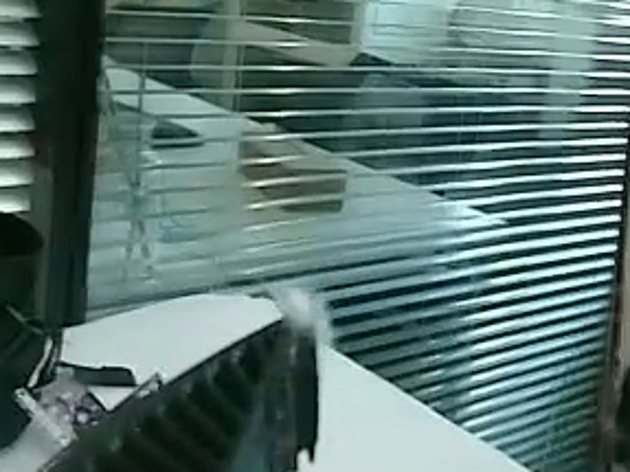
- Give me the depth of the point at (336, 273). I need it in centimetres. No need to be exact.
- 107cm
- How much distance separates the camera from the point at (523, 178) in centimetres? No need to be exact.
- 121cm
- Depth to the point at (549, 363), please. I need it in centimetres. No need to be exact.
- 135cm
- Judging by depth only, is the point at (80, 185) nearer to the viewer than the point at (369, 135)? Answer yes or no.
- yes
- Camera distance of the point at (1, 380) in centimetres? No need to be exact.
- 61cm
